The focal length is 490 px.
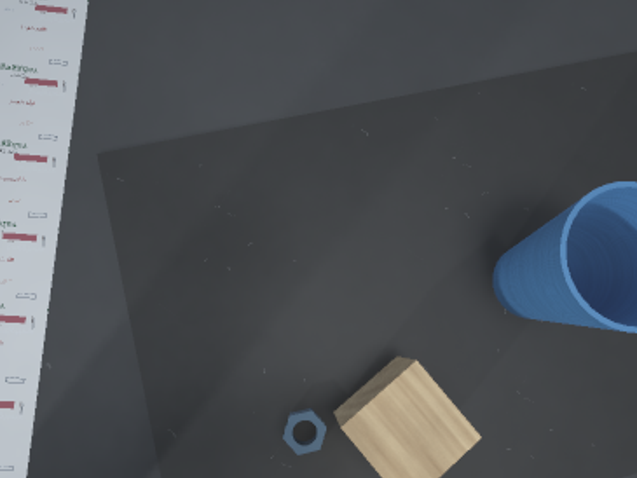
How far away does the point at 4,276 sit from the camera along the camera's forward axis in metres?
1.033

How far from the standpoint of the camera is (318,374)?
0.330m

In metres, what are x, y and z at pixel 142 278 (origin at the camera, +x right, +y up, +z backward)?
(-0.121, -0.028, -0.340)

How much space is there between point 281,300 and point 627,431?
26.6 centimetres

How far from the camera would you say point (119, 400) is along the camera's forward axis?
0.325 m

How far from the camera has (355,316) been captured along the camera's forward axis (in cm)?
33.9

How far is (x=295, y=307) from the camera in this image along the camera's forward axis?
33.9cm

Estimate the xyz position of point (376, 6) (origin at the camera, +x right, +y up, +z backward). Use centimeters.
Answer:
(4.5, 17.8, -39.1)

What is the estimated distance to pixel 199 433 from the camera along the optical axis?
0.320 m

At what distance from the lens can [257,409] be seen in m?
0.324

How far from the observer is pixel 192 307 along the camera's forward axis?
337mm
